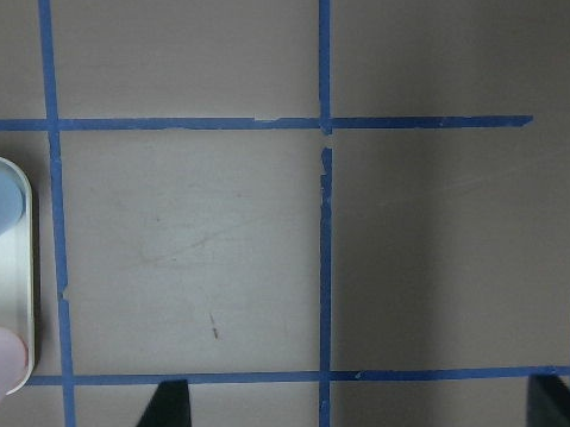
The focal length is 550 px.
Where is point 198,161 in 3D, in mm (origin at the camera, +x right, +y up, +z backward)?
(-78, 47, -498)

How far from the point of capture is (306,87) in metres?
0.48

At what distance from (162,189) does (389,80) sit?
0.740ft

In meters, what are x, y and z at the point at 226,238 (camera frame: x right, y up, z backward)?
(-0.053, -0.023, -0.510)

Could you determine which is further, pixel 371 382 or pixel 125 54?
pixel 371 382

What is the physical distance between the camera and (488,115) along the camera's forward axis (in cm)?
48.3

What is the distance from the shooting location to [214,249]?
0.51 meters

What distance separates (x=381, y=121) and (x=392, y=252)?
0.12 meters

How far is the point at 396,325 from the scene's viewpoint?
520 millimetres

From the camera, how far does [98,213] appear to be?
1.669ft

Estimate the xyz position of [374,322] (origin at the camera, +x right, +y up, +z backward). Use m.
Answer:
(0.084, -0.103, -0.520)

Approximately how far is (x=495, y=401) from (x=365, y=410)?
0.413 ft

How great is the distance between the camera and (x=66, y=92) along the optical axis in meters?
0.49

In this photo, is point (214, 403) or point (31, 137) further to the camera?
point (214, 403)

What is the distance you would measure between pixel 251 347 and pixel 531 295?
26.7cm

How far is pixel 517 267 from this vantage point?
0.51 metres

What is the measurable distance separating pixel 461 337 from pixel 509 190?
0.477 ft

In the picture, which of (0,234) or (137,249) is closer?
(0,234)

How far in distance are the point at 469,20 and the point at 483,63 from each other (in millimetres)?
39

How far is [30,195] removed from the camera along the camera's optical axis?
19.70 inches

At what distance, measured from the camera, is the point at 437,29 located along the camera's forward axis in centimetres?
47.2
